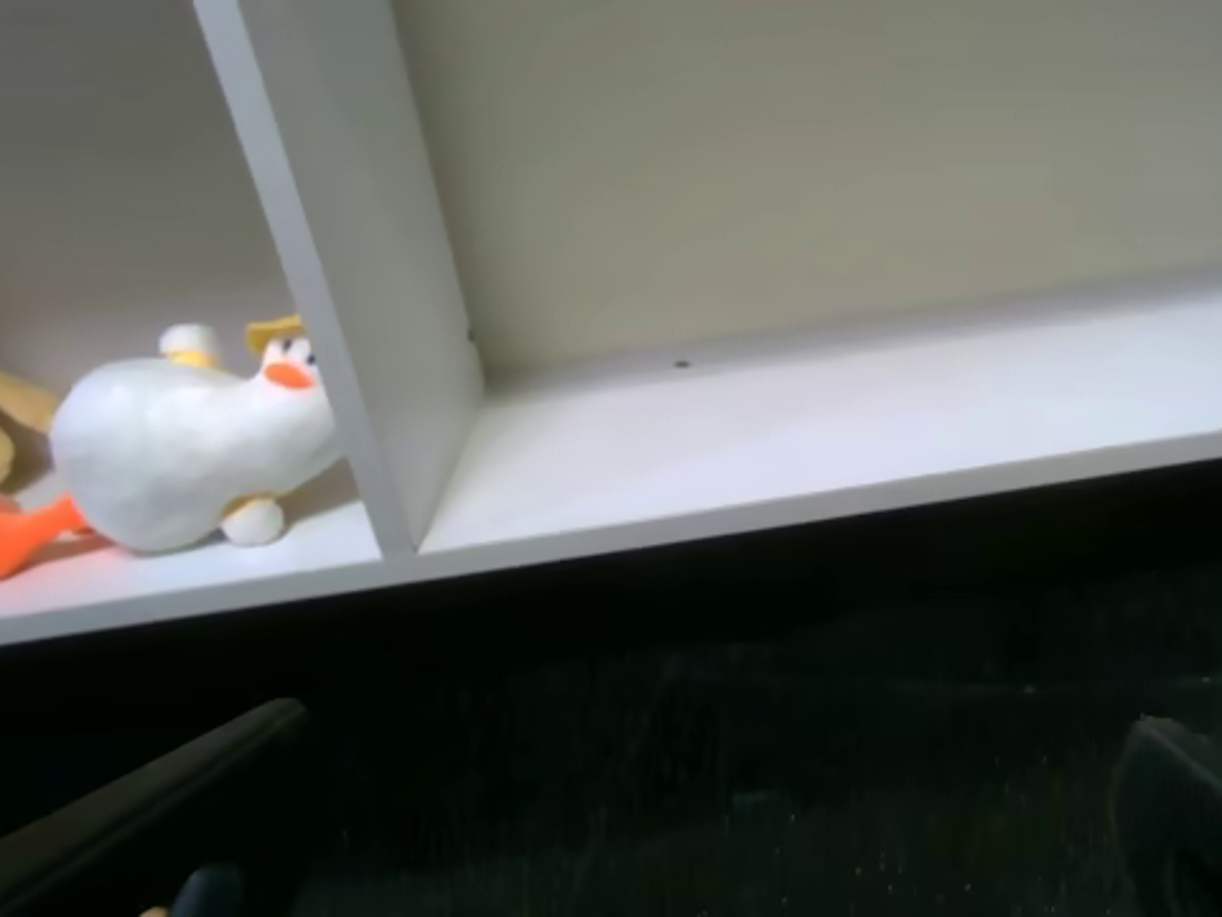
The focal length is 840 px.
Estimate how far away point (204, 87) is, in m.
0.36
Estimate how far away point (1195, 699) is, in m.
0.32
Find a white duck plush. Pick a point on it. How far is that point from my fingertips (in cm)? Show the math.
Where the fingertips would meet: pixel (721, 723), depth ~ 9.9 cm
White duck plush: pixel (189, 441), depth ~ 29.8 cm
Forward = object depth - fingertip depth = 29.8 - 9.9 = 19.9 cm
Right of the fingertips ~ -19.1 cm
Down from the fingertips ~ -3.9 cm
Distance = sqrt(forward**2 + right**2 + down**2) = sqrt(19.9**2 + (-19.1)**2 + (-3.9)**2) = 27.9 cm
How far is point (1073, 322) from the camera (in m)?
0.43
